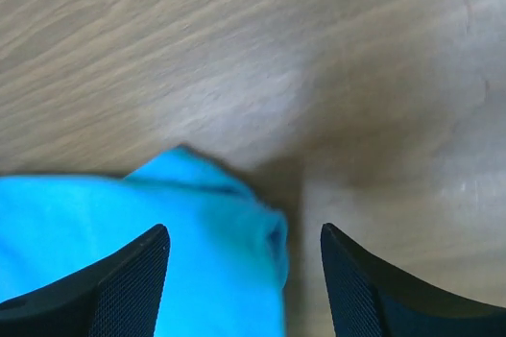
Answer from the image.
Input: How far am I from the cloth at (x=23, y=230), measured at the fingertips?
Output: 15.6 cm
